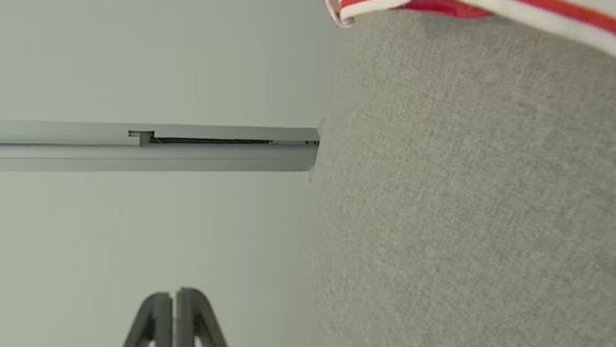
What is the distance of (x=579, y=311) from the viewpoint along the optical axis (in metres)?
0.165

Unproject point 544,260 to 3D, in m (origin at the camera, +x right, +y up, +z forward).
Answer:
(0.070, -0.028, 0.179)

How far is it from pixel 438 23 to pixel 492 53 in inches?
1.70

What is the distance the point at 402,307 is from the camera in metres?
0.251

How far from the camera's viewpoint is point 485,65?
21.9 centimetres

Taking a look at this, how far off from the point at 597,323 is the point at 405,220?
0.107 meters

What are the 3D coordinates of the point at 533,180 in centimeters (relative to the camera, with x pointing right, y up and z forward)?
(6.9, -0.4, 18.9)

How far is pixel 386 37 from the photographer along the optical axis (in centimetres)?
30.1

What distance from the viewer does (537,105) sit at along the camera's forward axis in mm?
192

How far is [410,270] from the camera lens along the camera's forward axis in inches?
9.75

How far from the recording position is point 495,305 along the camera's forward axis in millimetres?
195

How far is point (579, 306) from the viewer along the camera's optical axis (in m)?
0.165

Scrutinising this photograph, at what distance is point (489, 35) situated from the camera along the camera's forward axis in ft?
0.718

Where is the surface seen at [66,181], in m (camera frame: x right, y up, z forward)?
(-0.291, -0.005, 0.601)

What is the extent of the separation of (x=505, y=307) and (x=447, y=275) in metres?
0.033
